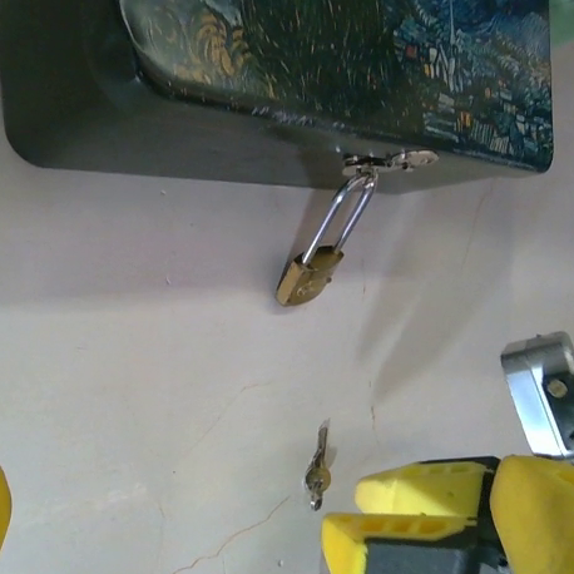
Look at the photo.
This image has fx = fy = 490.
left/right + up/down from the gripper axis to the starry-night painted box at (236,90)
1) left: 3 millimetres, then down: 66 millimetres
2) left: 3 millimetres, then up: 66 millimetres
2
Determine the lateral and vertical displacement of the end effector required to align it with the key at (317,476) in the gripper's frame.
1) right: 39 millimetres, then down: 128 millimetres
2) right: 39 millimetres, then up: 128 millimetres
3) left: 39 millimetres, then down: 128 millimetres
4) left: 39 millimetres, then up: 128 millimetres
1
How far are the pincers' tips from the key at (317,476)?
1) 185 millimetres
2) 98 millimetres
1
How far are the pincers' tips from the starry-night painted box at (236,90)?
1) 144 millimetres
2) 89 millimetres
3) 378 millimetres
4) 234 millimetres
2
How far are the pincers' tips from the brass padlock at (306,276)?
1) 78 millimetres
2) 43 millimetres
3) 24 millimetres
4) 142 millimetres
4
